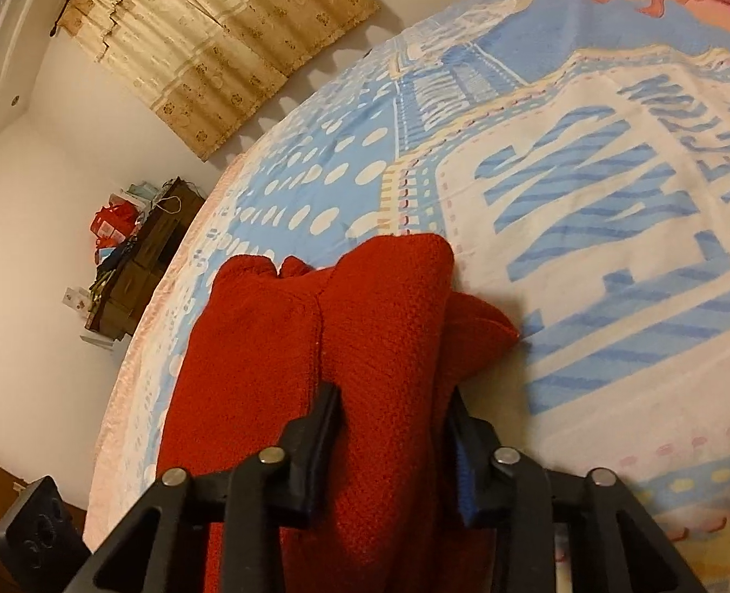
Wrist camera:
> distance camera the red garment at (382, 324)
106 millimeters
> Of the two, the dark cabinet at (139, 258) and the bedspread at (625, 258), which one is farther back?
the dark cabinet
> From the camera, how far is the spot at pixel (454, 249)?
157 millimeters
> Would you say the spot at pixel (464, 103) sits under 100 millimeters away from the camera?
no
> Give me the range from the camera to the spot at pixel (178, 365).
357 millimeters
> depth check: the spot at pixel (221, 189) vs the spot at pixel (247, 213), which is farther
the spot at pixel (221, 189)
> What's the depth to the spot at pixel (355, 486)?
78 millimeters
